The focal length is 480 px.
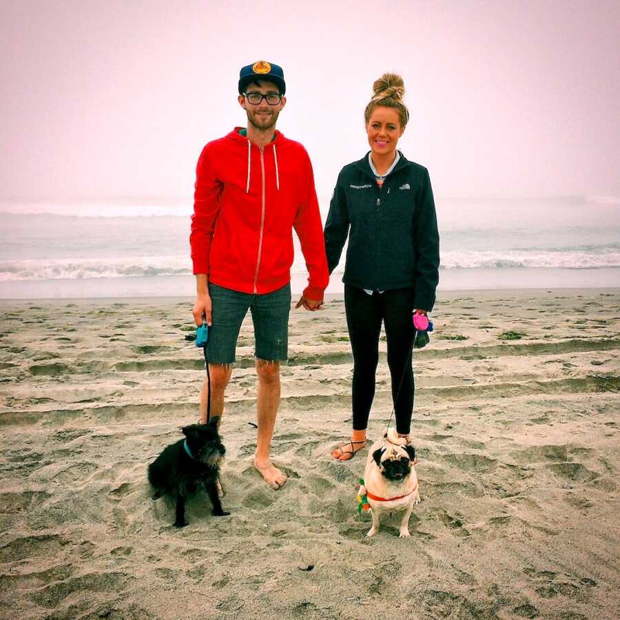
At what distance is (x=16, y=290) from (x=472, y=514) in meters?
10.0

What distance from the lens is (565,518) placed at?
242cm

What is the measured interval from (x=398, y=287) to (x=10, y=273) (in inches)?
451

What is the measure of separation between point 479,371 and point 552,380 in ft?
2.00

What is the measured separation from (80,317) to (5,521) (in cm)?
484

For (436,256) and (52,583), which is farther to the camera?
(436,256)

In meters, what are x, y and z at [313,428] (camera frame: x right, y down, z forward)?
(0.03, 0.87, 3.55)

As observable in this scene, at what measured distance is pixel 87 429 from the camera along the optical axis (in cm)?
347

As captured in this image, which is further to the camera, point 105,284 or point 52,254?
point 52,254

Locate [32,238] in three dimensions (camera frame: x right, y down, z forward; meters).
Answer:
(-9.18, -2.36, 15.91)

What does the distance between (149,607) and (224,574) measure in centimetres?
32

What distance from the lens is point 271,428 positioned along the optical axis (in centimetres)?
292

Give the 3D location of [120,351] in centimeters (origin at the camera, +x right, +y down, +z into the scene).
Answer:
(-198, 44, 504)

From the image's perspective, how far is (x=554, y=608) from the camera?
1874 mm

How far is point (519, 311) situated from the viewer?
23.5 feet

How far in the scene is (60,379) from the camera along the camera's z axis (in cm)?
433

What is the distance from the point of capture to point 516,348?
200 inches

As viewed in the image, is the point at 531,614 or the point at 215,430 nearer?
the point at 531,614

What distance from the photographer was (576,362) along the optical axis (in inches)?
183

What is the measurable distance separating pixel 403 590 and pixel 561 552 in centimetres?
78

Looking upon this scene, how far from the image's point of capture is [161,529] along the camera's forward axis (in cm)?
241

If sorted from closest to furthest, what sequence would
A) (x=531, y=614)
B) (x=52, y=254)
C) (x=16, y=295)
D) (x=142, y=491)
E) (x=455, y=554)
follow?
(x=531, y=614) < (x=455, y=554) < (x=142, y=491) < (x=16, y=295) < (x=52, y=254)

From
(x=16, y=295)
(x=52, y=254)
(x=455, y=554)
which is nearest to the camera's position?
(x=455, y=554)
